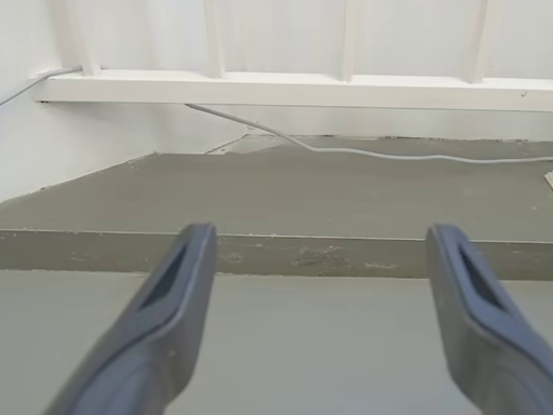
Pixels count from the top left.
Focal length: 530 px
### Next: pixel (296, 53) or pixel (159, 299), which is closer to the camera?
pixel (159, 299)

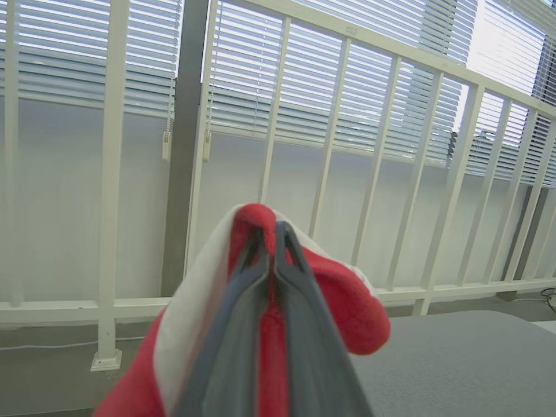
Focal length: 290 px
### Next: pixel (489, 102) or pixel (526, 325), which is closer to the camera?
pixel (526, 325)

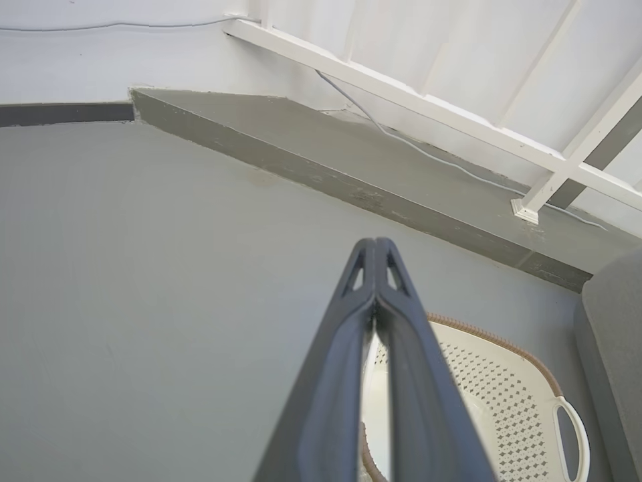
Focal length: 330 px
### Next: pixel (490, 351) or pixel (184, 87), which is closer to the camera?
pixel (490, 351)

